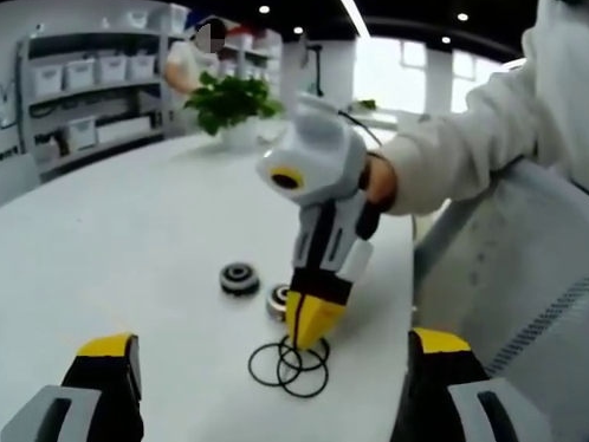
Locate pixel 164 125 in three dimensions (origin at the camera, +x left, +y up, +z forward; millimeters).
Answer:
(1319, 996, 2225)

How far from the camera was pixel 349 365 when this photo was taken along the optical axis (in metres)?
0.186

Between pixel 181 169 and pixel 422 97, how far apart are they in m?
5.162

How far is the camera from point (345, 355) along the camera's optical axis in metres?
0.196

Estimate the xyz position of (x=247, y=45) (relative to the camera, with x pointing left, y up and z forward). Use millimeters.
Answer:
(630, 2634, 3061)

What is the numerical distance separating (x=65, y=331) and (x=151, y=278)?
0.131 m

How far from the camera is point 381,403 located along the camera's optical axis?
0.151m

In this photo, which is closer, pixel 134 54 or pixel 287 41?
pixel 134 54

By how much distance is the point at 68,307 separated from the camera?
192mm

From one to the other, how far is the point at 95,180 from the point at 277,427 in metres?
0.835

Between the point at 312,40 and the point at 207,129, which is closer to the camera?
the point at 207,129

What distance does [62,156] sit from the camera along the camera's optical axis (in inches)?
55.97

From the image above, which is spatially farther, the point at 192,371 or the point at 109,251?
the point at 109,251

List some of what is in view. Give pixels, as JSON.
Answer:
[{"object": "rubber rings", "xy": [289, 368]}]

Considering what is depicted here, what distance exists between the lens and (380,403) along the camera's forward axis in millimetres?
151

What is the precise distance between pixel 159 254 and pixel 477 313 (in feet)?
1.377

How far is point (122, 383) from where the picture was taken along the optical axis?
5.7cm

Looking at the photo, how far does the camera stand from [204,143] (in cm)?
105.0
